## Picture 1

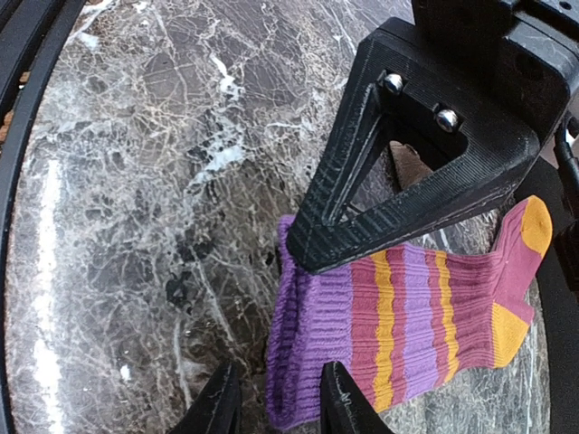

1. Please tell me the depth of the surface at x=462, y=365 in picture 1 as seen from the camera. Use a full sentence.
The surface at x=462, y=365 in picture 1 appears at a camera distance of 14.0 cm.
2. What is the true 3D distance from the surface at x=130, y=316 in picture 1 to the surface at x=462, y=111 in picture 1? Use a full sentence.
Between the surface at x=130, y=316 in picture 1 and the surface at x=462, y=111 in picture 1, the distance is 11.7 cm.
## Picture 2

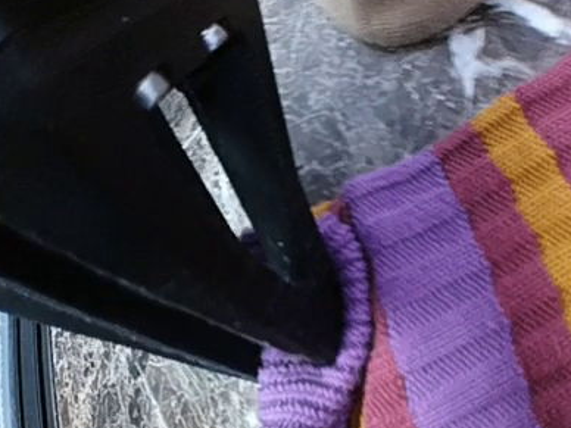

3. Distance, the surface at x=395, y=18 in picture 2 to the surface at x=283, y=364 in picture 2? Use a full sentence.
The direct distance between the surface at x=395, y=18 in picture 2 and the surface at x=283, y=364 in picture 2 works out to 8.4 cm.
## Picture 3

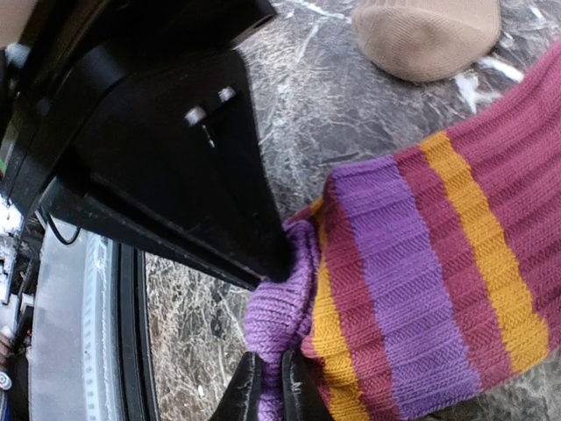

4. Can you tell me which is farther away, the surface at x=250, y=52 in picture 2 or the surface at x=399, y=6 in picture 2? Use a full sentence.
Between the surface at x=250, y=52 in picture 2 and the surface at x=399, y=6 in picture 2, the object deeper in the scene is the surface at x=399, y=6 in picture 2.
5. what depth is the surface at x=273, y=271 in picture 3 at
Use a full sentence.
Relative to the camera, the surface at x=273, y=271 in picture 3 sits at a depth of 9.2 cm.
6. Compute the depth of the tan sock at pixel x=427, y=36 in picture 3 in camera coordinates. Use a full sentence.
The distance from the camera to the tan sock at pixel x=427, y=36 in picture 3 is 9.0 cm.
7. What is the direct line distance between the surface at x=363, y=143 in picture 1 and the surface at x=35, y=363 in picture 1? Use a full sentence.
Between the surface at x=363, y=143 in picture 1 and the surface at x=35, y=363 in picture 1, the distance is 12.7 cm.
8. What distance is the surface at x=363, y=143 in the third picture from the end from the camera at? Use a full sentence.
From the lens, the surface at x=363, y=143 in the third picture from the end is about 9.5 cm away.
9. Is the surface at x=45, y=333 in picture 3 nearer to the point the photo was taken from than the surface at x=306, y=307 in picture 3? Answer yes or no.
No
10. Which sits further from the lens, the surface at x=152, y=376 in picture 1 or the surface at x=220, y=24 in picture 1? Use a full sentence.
Of the surface at x=220, y=24 in picture 1 and the surface at x=152, y=376 in picture 1, the more distant from the viewpoint is the surface at x=220, y=24 in picture 1.
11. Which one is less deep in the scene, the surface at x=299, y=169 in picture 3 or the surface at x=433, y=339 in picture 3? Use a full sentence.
Of the surface at x=299, y=169 in picture 3 and the surface at x=433, y=339 in picture 3, the camera is closer to the surface at x=433, y=339 in picture 3.
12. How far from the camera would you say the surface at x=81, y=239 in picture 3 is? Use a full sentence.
The distance between the camera and the surface at x=81, y=239 in picture 3 comes out to 31.7 cm.
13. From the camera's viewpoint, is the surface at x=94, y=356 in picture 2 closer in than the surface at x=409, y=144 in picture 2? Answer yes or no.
No
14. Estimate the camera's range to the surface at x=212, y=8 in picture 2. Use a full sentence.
The distance between the camera and the surface at x=212, y=8 in picture 2 comes out to 7.7 cm.
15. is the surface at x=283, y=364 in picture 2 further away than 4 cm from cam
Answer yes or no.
Yes
